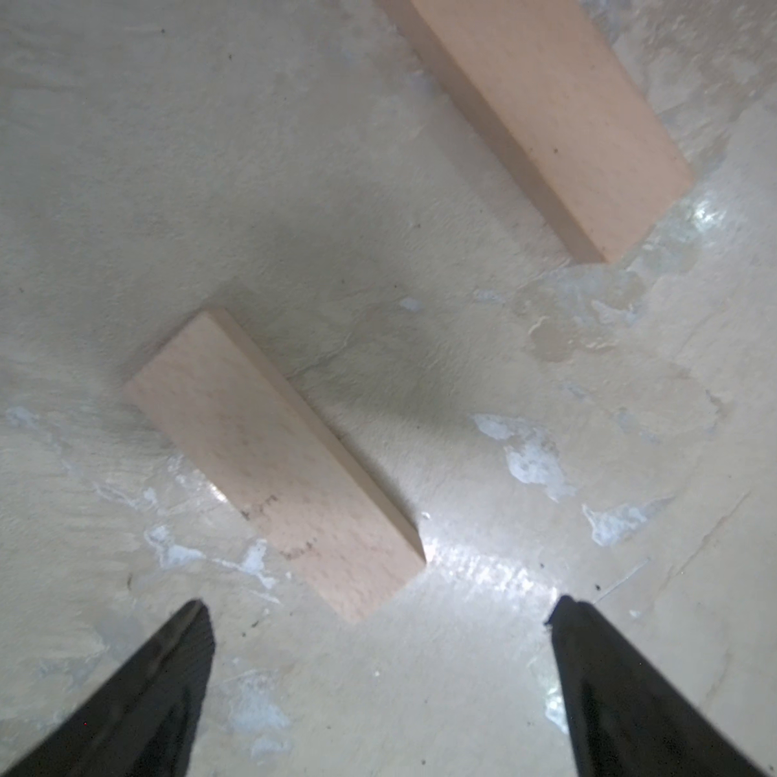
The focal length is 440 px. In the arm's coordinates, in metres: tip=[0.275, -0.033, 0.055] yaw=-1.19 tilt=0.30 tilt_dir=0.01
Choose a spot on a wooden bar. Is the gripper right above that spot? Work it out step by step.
Wooden bar: at (208, 390)
Spot straight below the gripper: (387, 549)
Offset right in the picture ≈ -0.045 m
Offset up in the picture ≈ 0.044 m
Picture right, in the arm's axes = (cos(yaw), sin(yaw)) = (cos(-1.19), sin(-1.19)) = (0.372, -0.928)
Picture up, in the arm's axes = (-sin(yaw), cos(yaw)) = (0.928, 0.372)
Move = offset right × picture right + offset up × picture up = -0.045 × (0.372, -0.928) + 0.044 × (0.928, 0.372) = (0.024, 0.058) m
Goal = tip + move = (0.275, -0.033) + (0.024, 0.058) = (0.299, 0.025) m
Length of the move = √(0.024² + 0.058²) = 0.063 m
Lined up (within 0.02 m)? 0.063 ≥ 0.02, so no
